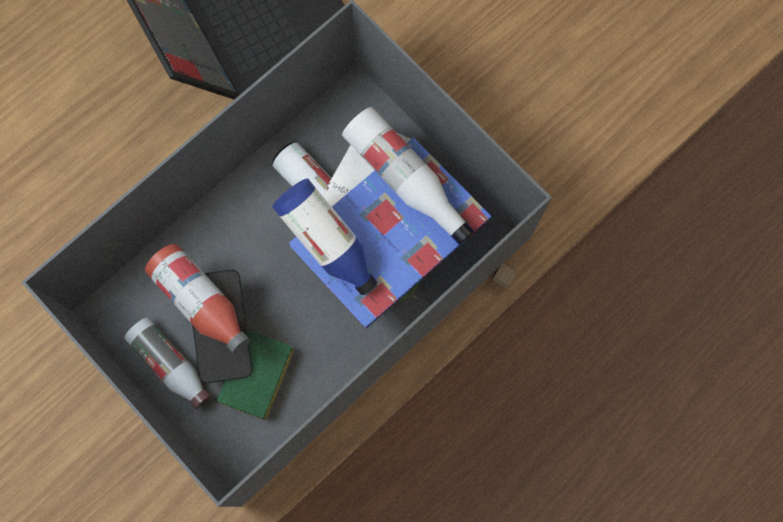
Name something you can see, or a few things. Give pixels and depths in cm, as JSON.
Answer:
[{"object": "bottle", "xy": [196, 296], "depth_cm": 150.3}]

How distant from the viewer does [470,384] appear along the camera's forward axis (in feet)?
7.344

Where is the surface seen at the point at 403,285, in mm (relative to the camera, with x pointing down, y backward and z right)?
(35, -1545, 17)

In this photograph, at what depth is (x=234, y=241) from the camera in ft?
5.518

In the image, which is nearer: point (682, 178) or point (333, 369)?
point (333, 369)

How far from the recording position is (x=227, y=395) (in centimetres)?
159.0

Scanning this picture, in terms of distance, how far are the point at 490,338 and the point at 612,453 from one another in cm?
34.0

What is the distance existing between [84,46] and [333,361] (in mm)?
656

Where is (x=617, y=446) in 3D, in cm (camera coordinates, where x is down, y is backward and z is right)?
(37.8, -221.0, 46.1)

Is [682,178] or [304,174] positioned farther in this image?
[682,178]

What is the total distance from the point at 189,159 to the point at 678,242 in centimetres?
118.4

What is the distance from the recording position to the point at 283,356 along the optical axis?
160.3cm

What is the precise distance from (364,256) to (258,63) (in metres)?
0.426

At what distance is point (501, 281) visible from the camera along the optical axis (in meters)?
1.647

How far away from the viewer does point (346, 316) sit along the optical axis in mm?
1656

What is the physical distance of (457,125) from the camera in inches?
61.37

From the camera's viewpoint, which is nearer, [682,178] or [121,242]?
[121,242]

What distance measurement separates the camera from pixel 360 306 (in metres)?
1.536
